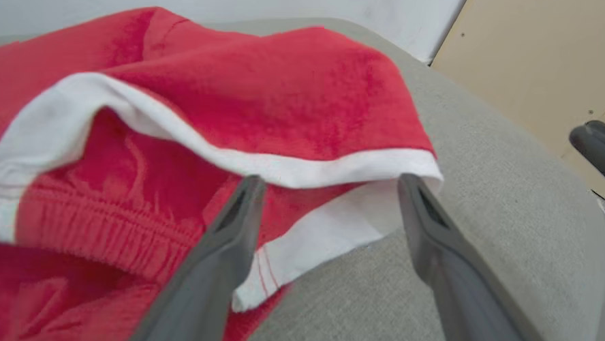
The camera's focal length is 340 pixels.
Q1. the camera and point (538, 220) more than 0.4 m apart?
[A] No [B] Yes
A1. A

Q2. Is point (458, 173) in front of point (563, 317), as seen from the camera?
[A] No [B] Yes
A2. A

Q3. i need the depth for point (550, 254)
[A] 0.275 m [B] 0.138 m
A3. A

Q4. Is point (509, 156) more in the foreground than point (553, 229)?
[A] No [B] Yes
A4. A

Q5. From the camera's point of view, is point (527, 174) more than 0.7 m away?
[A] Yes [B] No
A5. B

